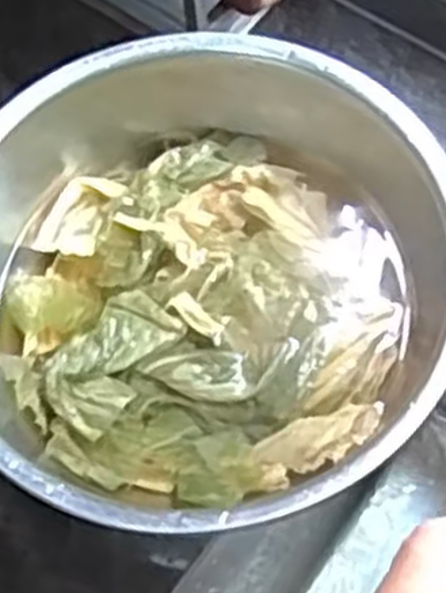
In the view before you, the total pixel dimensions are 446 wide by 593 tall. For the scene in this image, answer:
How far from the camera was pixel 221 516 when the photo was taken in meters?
0.448

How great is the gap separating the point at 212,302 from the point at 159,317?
3.1 cm

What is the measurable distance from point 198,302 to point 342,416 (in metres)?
0.104

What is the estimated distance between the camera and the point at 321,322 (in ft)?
1.824

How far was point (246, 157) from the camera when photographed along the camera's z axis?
61.0cm

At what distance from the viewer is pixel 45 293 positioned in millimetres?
575

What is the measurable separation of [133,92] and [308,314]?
20.2 cm

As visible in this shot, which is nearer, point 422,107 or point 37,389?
point 37,389

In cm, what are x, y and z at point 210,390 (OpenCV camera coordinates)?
(-0.6, 5.1, 54.3)

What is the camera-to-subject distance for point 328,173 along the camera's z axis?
24.04 inches

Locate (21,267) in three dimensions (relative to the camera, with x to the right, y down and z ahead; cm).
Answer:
(-12.1, -1.8, 60.4)

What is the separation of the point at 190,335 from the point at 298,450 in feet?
0.292

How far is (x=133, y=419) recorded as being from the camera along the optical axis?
543 mm

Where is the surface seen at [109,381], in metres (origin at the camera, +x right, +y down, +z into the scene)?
(-0.062, 0.046, 0.553)

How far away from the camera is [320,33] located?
0.698 meters

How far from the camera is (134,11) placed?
0.722m

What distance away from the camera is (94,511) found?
45.4cm

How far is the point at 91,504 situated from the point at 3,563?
125 mm

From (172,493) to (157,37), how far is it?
0.256m

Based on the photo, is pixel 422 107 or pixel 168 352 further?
pixel 422 107
